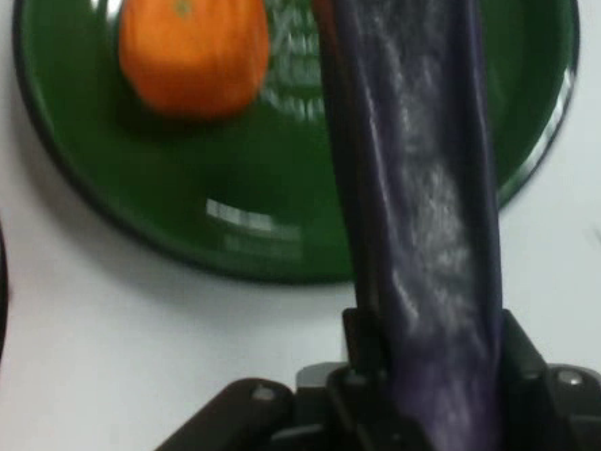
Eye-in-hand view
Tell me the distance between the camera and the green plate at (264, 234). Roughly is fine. 13 in from the camera.
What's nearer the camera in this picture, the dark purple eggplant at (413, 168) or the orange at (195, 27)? It's the dark purple eggplant.
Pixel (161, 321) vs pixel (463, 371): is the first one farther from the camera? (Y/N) Y.
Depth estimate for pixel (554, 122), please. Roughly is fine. It's 14 in away.
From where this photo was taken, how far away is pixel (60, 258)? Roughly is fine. Roughly 13 in from the viewpoint.
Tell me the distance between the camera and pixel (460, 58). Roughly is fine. I'd say 6 in.
